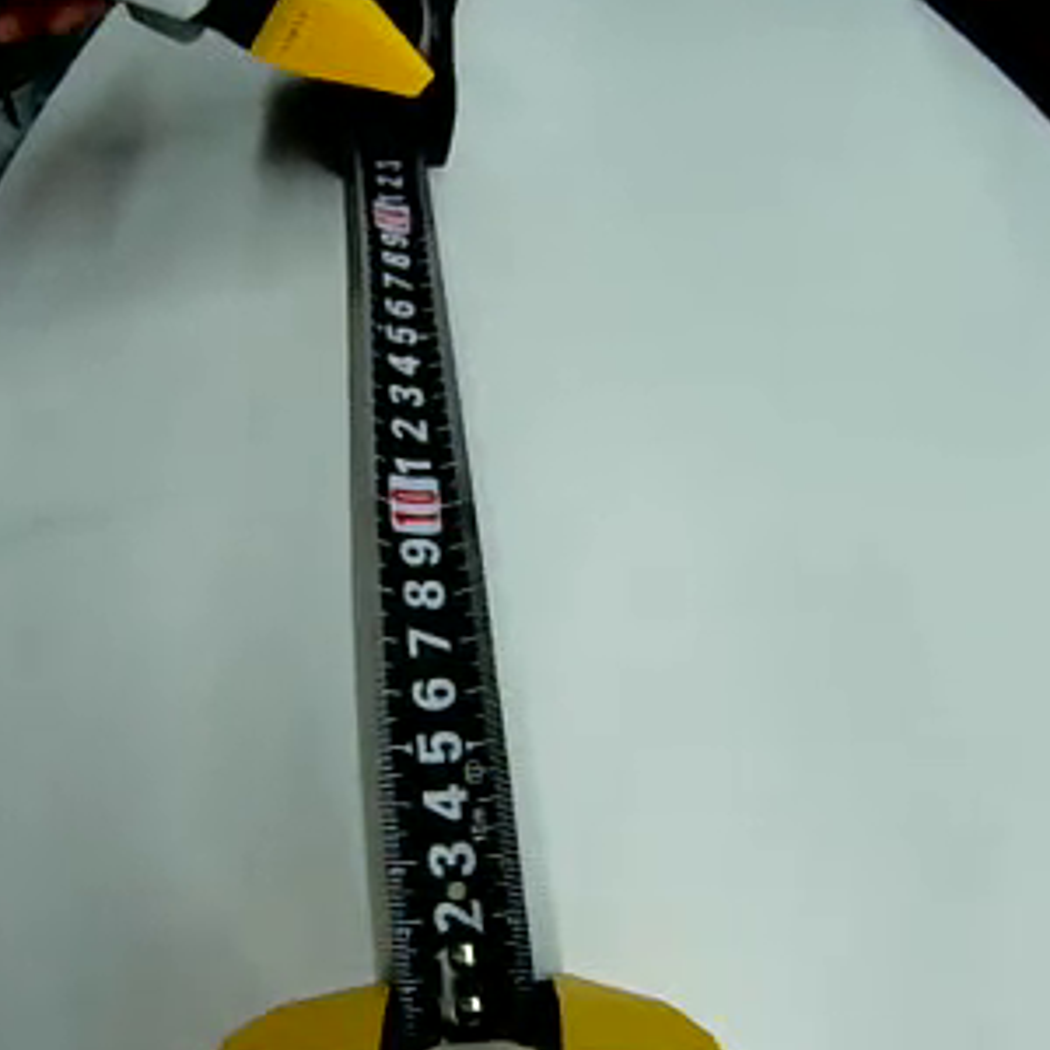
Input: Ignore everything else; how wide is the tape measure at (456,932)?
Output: 0.9 inches wide.
